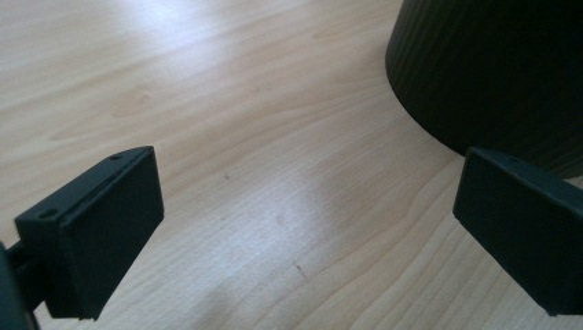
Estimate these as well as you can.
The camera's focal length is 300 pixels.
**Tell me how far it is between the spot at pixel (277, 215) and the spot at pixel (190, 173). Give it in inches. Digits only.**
2.4

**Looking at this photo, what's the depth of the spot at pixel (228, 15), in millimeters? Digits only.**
279

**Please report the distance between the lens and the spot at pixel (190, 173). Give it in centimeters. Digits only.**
18.9

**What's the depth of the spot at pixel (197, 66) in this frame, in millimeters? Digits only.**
240

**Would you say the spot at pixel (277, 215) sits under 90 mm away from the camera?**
no

